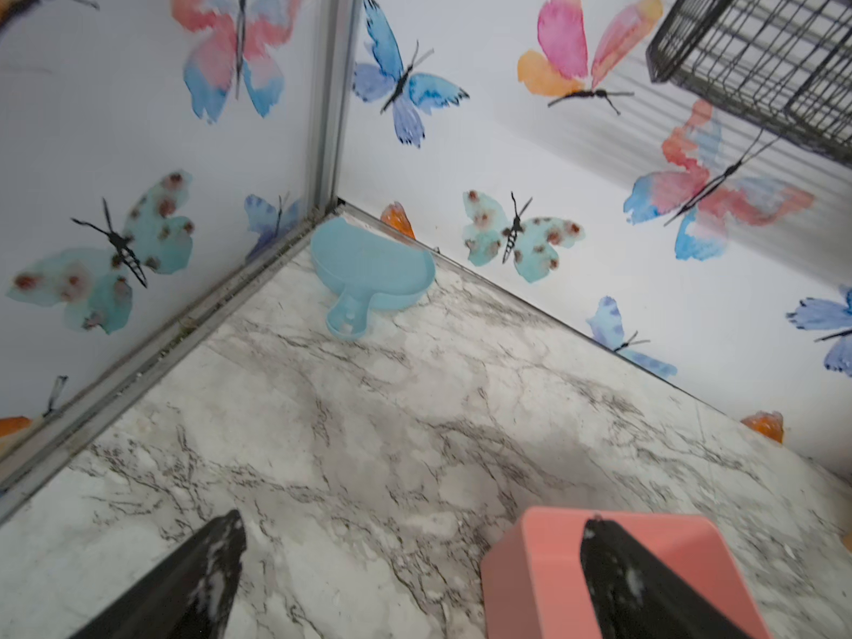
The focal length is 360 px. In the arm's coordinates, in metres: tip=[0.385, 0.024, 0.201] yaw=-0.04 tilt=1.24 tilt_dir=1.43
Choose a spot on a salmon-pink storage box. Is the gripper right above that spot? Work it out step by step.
Salmon-pink storage box: at (520, 583)
Spot straight below the gripper: (323, 629)
Gap right in the image ≈ 0.102 m
Gap up in the image ≈ 0.017 m
Image right, in the arm's axes = (cos(yaw), sin(yaw)) = (cos(-0.04), sin(-0.04)) = (0.999, -0.040)
Image up, in the arm's axes = (-sin(yaw), cos(yaw)) = (0.040, 0.999)
Move = gap right × image right + gap up × image up = 0.102 × (0.999, -0.040) + 0.017 × (0.040, 0.999) = (0.103, 0.013) m
New position = tip + move = (0.385, 0.024) + (0.103, 0.013) = (0.488, 0.037) m
Distance to move = √(0.103² + 0.013²) = 0.104 m
Lined up (within 0.02 m)? 0.104 ≥ 0.02, so no
